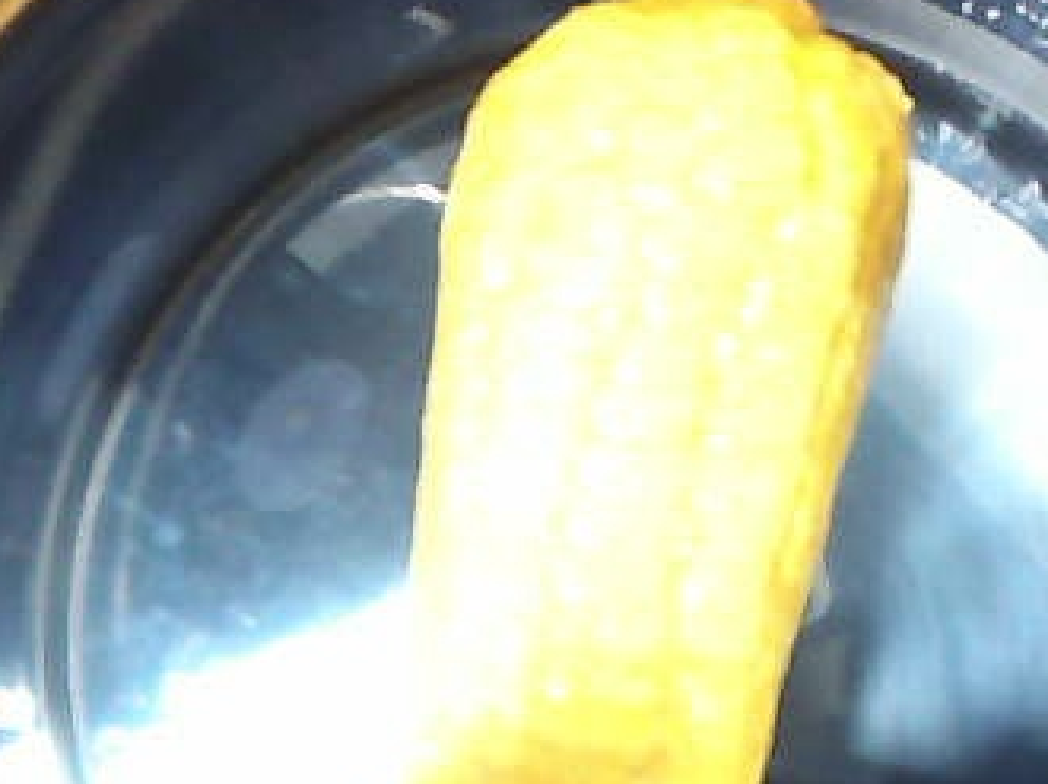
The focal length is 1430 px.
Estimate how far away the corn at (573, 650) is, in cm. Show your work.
Real size ~ 3.0 cm
Endpoints: (415, 635), (785, 671)
Size in the image = sqrt((785 - 415)**2 + (671 - 635)**2) = 372 px
Depth = focal length * real size / size in the image = 1430 * 3.0 / 372 = 11.5 cm
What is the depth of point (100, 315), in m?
0.164
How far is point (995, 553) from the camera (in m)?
0.165
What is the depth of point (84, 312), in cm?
16.2
